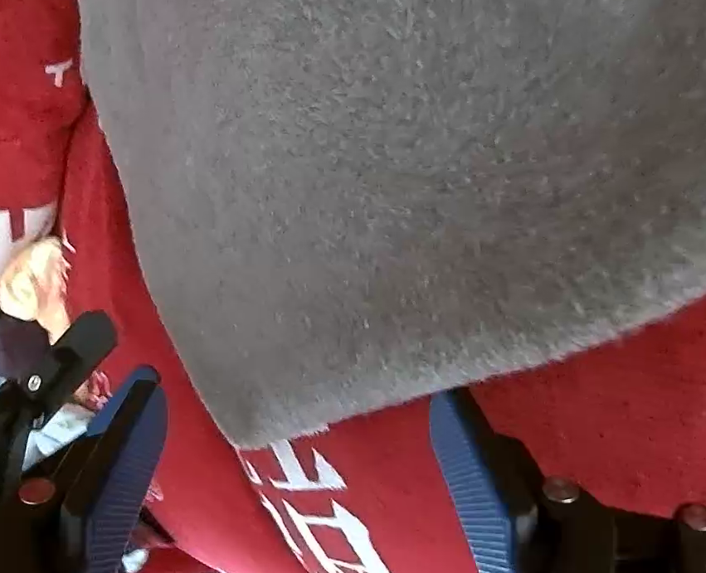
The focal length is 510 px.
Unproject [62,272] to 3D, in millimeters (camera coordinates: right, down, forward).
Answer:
(-351, -14, 550)

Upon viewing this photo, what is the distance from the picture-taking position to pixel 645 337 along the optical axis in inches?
3.66

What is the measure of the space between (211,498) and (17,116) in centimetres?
35.3

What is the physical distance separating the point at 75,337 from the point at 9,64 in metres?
0.247

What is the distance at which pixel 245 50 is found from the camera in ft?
0.426

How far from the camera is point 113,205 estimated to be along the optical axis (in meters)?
0.368

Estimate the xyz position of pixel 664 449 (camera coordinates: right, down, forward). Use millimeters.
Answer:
(70, 36, 94)

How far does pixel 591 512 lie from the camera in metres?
0.074

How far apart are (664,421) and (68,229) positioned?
532 millimetres

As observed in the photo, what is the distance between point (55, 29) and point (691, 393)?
388 millimetres

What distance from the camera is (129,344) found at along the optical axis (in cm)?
40.8

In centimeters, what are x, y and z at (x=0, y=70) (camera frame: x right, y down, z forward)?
(-25.1, -15.6, 28.0)

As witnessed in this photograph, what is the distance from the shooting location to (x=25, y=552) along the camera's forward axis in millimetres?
58

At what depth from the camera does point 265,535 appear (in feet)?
1.065

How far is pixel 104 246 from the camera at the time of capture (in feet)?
1.283

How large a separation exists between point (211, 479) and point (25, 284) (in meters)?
0.382

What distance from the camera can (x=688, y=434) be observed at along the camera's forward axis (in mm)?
89

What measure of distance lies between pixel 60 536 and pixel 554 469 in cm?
11.2
